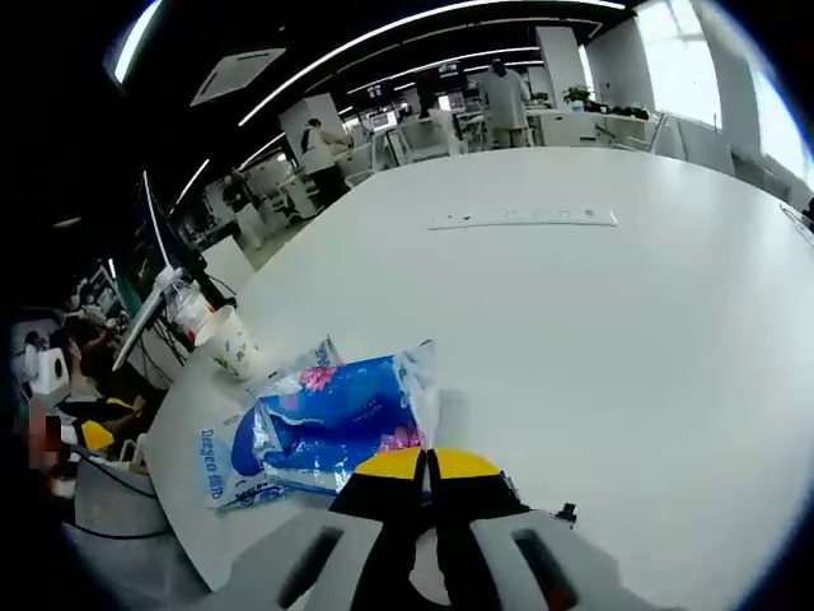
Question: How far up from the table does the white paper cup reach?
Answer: 8.0 centimetres

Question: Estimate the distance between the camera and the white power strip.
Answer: 32.3 centimetres

